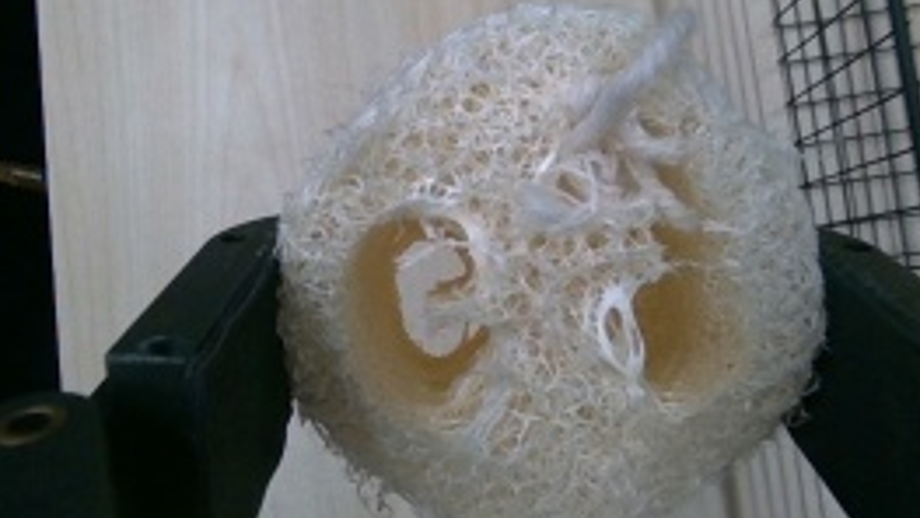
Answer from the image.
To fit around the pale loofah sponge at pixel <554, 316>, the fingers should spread 5 centimeters.
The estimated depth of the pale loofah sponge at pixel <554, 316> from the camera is 7 centimeters.
